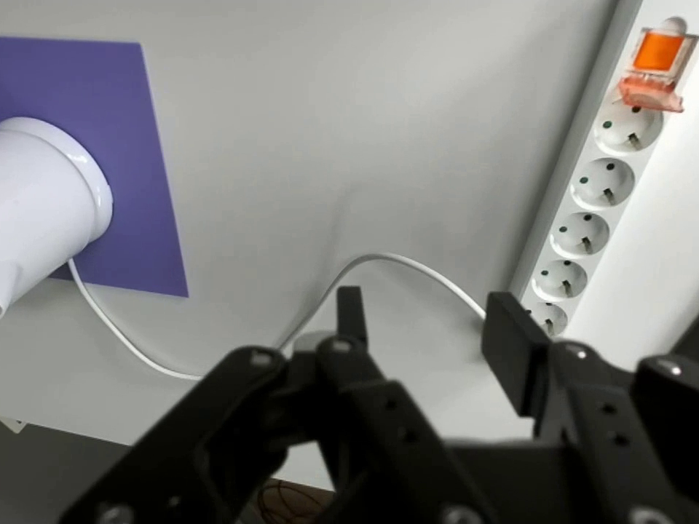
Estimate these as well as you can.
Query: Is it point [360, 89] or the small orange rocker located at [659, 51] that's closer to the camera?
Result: The small orange rocker located at [659, 51].
